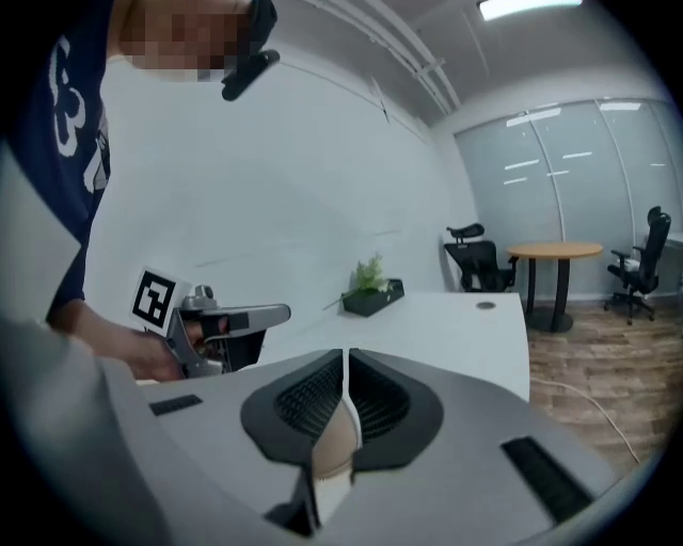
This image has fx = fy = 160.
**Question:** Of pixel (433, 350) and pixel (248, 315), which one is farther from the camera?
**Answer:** Pixel (433, 350).

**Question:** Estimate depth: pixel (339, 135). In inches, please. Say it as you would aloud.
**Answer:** Twenty-eight inches.

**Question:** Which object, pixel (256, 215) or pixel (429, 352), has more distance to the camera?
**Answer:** Pixel (256, 215).

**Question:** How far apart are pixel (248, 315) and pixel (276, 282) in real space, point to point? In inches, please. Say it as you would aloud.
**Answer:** Fourteen inches.

